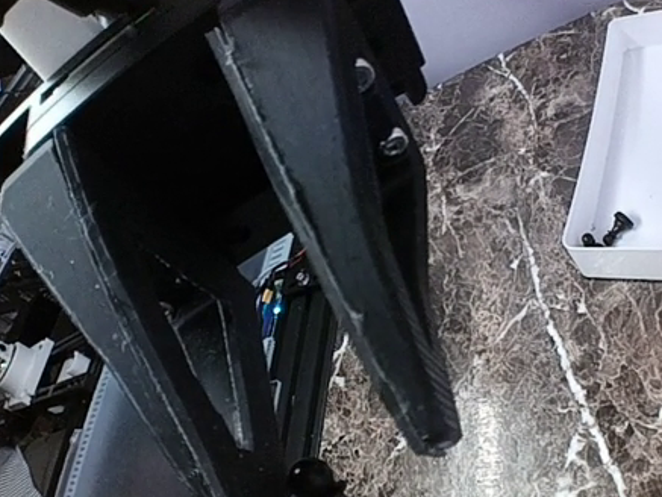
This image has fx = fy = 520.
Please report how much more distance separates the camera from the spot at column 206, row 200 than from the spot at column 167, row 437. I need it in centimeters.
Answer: 4.4
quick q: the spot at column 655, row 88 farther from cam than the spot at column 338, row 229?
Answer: Yes.
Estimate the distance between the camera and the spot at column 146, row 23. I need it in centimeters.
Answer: 9.0
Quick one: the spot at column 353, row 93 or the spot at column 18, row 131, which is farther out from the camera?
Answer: spot at column 18, row 131
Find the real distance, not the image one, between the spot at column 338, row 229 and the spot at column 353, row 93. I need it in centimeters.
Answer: 2.3
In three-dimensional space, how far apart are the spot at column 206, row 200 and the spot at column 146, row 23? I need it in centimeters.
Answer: 4.4
